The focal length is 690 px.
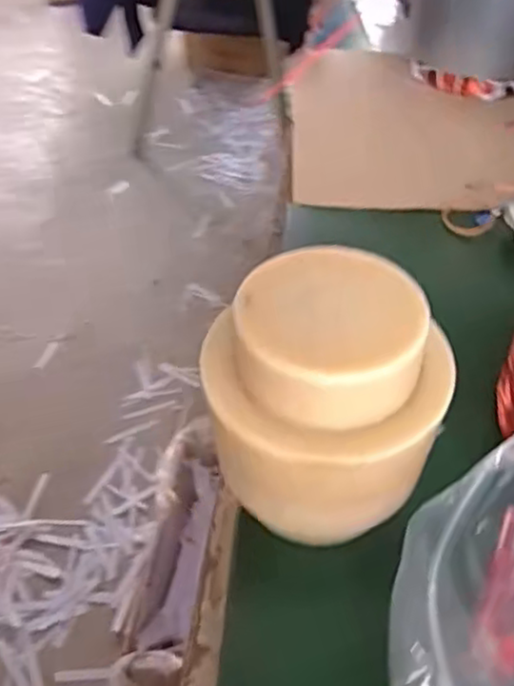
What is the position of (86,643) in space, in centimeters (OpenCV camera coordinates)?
(-25.9, 45.8, 111.9)

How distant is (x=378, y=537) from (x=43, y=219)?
1.905m

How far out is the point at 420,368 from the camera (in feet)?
0.986

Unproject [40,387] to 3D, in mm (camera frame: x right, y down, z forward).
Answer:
(-461, 93, 1528)

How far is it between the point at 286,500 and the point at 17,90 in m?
2.716

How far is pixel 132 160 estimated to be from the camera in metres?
2.353

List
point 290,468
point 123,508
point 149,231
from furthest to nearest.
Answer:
point 149,231
point 123,508
point 290,468

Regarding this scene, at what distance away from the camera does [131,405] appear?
1468 mm

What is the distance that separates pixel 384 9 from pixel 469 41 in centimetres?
30.9

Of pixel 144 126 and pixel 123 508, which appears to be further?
pixel 144 126

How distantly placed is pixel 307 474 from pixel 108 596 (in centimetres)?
97.7

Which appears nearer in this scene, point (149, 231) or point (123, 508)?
point (123, 508)

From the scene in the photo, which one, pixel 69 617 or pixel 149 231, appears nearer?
pixel 69 617

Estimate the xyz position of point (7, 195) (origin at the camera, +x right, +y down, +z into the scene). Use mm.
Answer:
(-754, -448, 2127)

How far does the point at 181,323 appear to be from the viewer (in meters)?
1.681

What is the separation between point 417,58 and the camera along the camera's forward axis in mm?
790

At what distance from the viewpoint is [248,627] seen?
36.7 cm

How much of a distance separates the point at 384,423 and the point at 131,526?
104.2cm

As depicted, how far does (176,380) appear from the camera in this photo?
1529 millimetres

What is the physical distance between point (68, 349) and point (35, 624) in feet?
2.084

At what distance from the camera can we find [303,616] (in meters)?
0.366

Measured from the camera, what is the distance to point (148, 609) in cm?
93.6

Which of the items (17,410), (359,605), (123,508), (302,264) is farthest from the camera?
(17,410)
